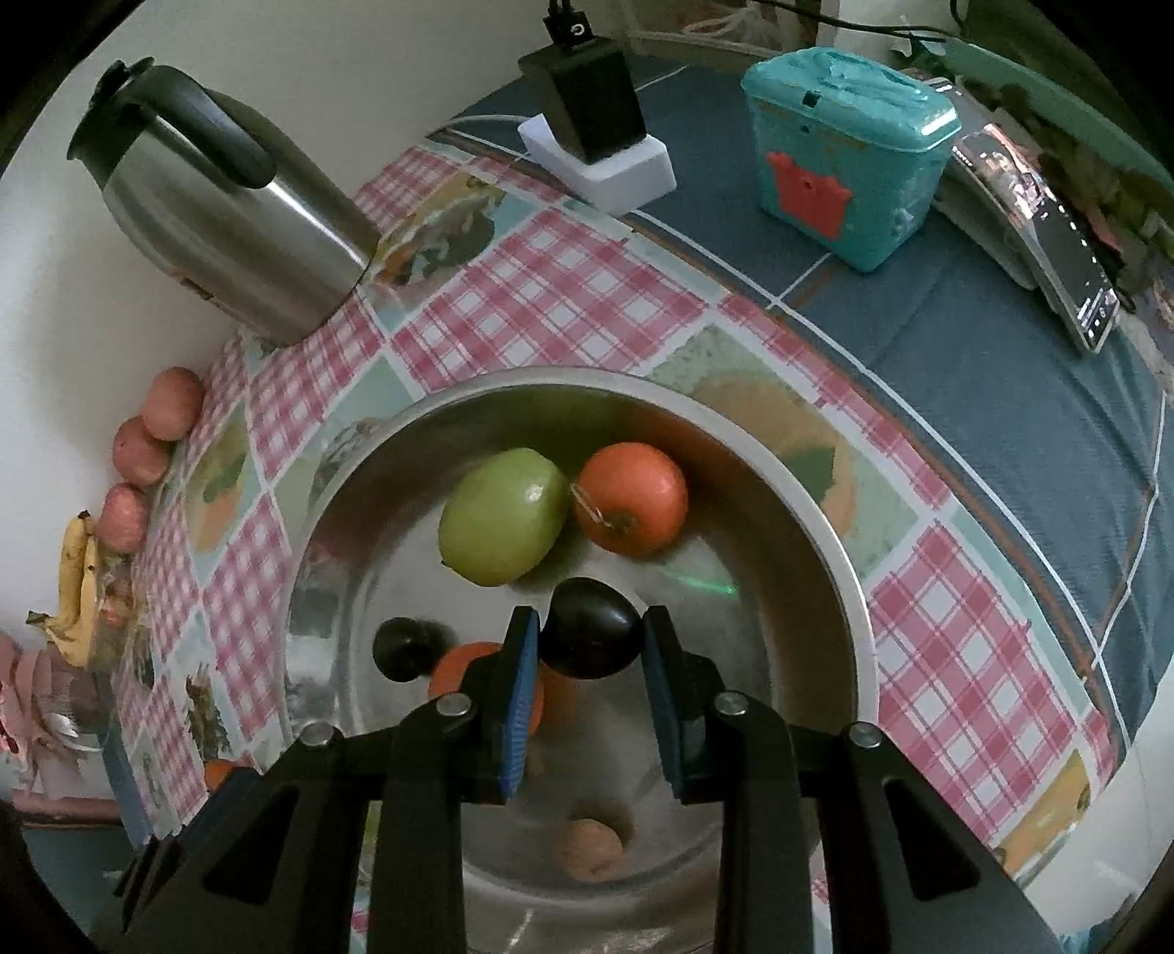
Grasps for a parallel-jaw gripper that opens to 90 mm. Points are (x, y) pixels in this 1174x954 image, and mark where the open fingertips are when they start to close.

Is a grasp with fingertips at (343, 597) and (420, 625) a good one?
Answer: No

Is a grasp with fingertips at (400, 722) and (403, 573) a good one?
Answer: Yes

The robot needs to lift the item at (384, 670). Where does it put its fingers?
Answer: [[363, 643], [471, 663]]

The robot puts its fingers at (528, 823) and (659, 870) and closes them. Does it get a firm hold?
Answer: Yes

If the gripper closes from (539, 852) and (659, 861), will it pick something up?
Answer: Yes

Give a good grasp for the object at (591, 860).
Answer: [[542, 811], [649, 867]]

